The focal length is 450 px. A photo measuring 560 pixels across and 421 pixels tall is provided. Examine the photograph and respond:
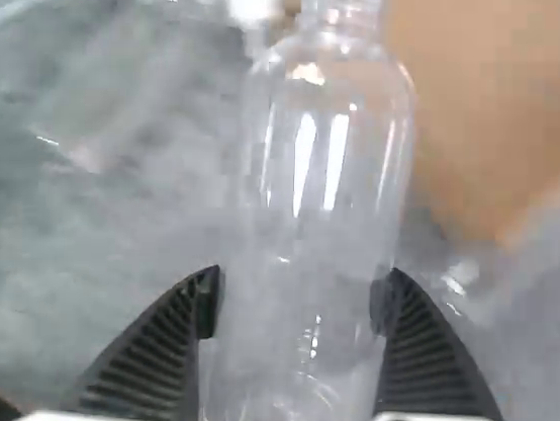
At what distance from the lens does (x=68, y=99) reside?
0.233 m

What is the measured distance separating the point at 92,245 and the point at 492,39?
9.61 inches

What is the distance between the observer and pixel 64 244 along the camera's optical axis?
24.1 cm

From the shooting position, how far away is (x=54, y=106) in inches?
9.17

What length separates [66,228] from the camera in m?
0.241

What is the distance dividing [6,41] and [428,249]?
24.4cm

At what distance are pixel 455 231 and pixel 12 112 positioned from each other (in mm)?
243

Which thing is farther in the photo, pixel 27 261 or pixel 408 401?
pixel 27 261

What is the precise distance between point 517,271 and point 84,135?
0.251 meters

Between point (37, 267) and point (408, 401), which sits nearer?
point (408, 401)

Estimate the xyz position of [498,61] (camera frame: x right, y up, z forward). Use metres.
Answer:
(0.122, 0.083, 0.251)

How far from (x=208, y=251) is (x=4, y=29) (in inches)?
5.83

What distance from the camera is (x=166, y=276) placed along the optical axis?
24.7cm

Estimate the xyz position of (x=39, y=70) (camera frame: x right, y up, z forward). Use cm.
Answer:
(-11.9, 6.9, 23.0)

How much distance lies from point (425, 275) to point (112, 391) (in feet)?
0.682

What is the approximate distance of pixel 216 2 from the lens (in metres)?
0.233

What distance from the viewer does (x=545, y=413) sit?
0.279 metres

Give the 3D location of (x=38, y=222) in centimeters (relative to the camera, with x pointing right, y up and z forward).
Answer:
(-12.4, -0.6, 23.9)

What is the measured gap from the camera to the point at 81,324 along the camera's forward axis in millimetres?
246

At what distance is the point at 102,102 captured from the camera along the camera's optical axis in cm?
23.5
